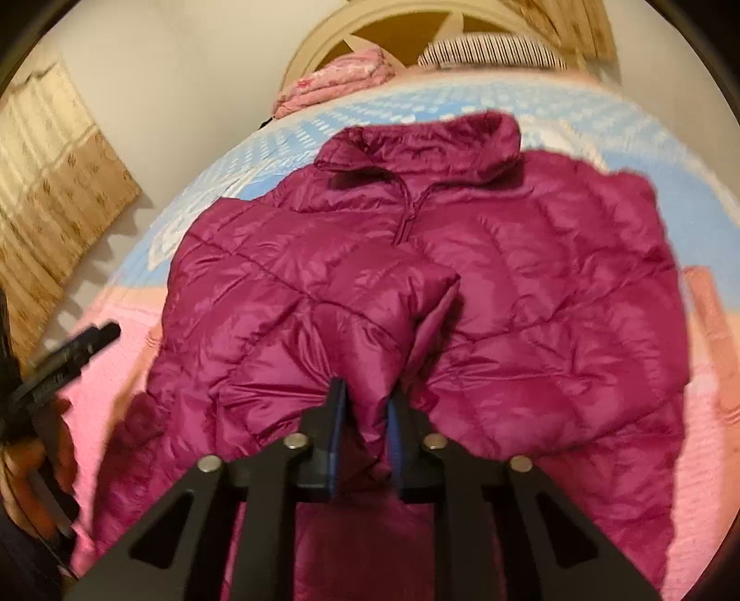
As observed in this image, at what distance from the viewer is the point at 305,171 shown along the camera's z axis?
0.295 m

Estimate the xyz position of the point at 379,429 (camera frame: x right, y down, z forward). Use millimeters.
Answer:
(7, 44, 104)

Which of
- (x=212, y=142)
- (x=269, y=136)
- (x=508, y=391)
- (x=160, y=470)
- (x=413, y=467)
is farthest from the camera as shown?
(x=212, y=142)

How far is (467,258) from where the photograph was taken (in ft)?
0.498

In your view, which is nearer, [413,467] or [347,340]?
[413,467]

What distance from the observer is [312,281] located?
144 mm

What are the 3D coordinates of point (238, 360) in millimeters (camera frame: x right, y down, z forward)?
(-62, 23, 134)

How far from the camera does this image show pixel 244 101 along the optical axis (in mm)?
1424

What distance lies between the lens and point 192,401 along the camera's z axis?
0.135 meters

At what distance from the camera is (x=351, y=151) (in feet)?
0.783

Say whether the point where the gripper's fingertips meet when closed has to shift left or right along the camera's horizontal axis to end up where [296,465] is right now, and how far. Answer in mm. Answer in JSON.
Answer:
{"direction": "left", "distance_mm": 19}

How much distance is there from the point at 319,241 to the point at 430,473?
133mm

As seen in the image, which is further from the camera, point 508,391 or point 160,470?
point 160,470

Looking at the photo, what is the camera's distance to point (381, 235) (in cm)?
20.1

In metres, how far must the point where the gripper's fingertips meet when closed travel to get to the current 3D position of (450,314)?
0.058

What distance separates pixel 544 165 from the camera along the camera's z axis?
18.0 cm

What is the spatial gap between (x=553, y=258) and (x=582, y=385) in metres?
0.075

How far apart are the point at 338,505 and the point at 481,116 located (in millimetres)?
345

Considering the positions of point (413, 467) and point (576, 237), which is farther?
point (576, 237)

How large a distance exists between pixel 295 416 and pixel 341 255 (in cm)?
8.3

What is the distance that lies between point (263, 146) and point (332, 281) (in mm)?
776

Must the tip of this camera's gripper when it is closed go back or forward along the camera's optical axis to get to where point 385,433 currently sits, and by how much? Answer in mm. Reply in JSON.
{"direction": "back", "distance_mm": 26}

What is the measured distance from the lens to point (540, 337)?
11.4cm

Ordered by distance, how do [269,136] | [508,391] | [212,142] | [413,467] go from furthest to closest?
1. [212,142]
2. [269,136]
3. [508,391]
4. [413,467]

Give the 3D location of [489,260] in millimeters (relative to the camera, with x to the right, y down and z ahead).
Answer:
(72, -31, 147)

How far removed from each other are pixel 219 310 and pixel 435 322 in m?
0.118

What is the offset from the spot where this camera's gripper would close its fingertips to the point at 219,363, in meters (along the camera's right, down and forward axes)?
(-0.076, -0.011, 0.006)
